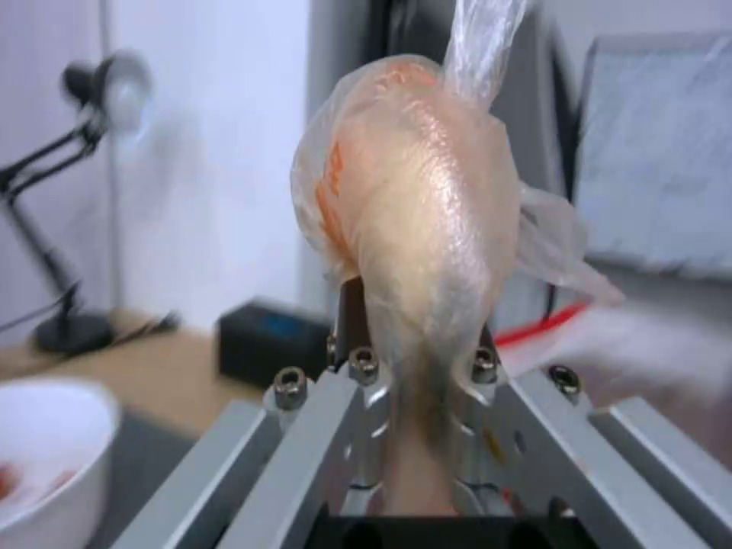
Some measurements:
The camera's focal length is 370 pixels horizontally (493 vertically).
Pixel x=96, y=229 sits 91.6 cm from the camera.
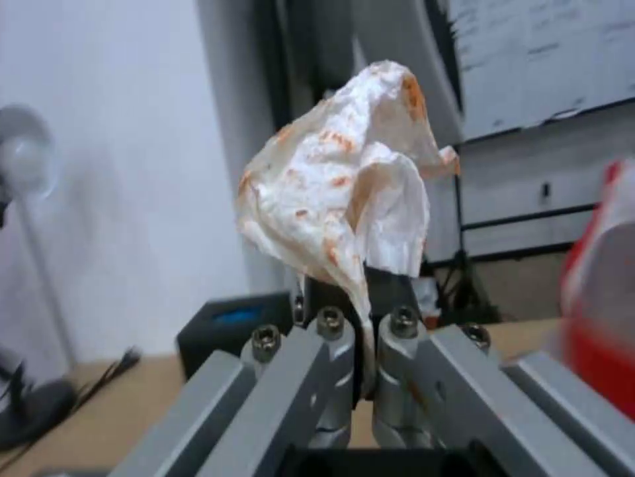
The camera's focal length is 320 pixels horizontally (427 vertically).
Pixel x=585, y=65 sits 212.4 cm from the camera.
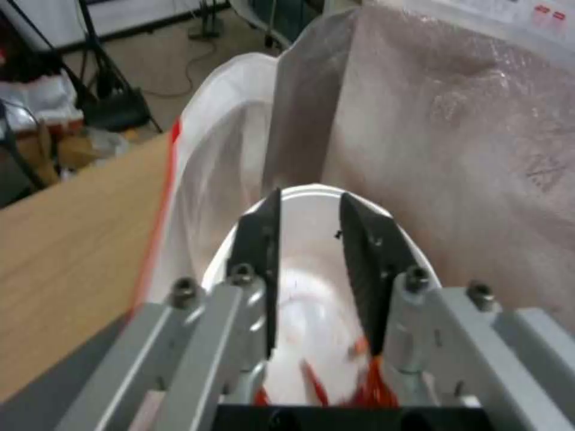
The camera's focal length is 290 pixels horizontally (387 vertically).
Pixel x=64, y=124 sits 143.7 cm from the camera.
